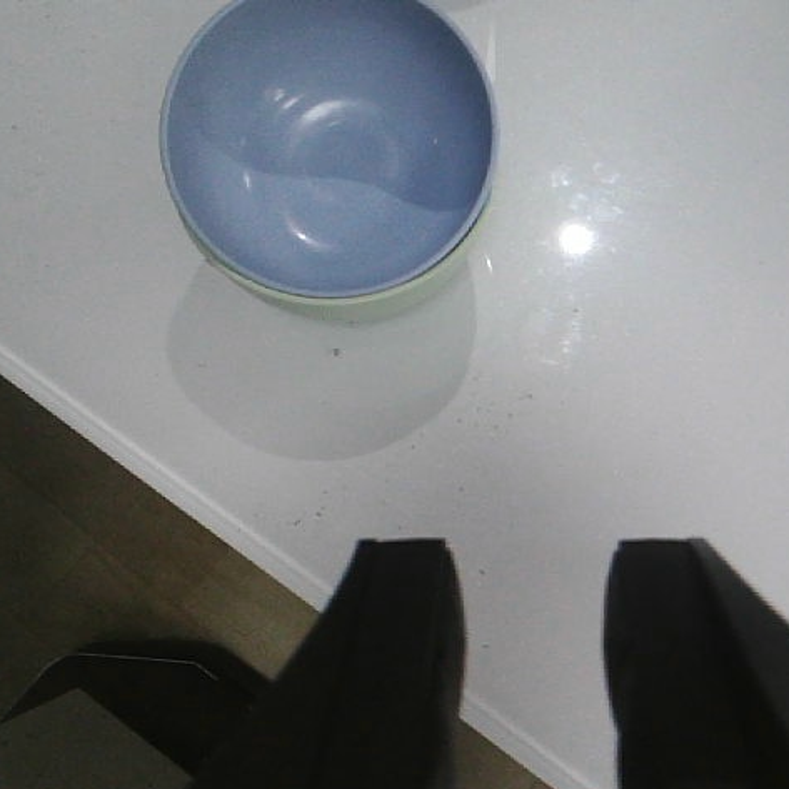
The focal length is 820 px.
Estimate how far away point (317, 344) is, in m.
0.379
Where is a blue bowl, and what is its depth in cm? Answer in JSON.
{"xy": [327, 129], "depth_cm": 39.2}
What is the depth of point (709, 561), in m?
0.108
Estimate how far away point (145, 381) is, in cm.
36.6
